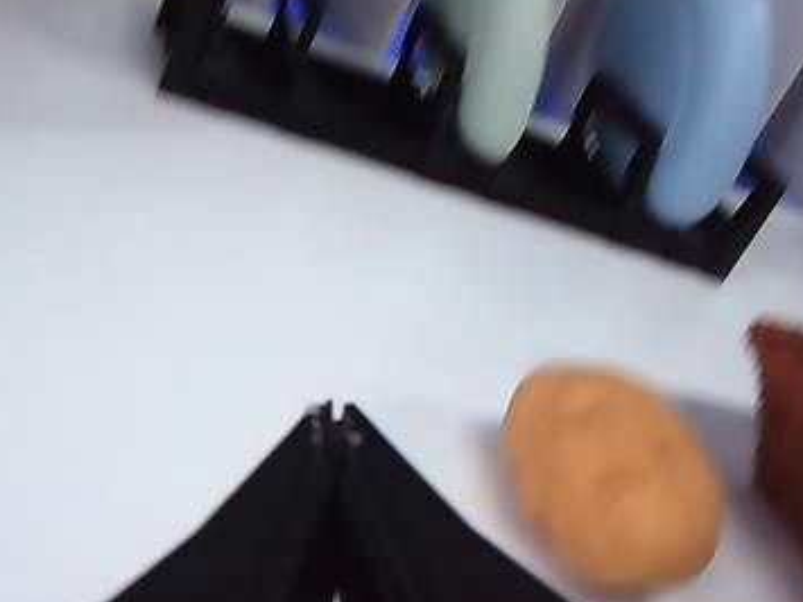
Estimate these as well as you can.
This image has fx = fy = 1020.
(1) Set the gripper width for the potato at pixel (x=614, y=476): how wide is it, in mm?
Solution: 88
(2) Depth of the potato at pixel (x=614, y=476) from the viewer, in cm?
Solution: 33.0
